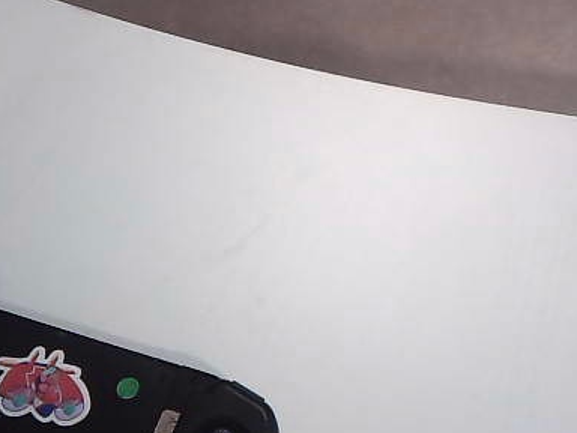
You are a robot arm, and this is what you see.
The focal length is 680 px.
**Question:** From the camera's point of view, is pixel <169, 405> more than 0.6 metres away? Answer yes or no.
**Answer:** No

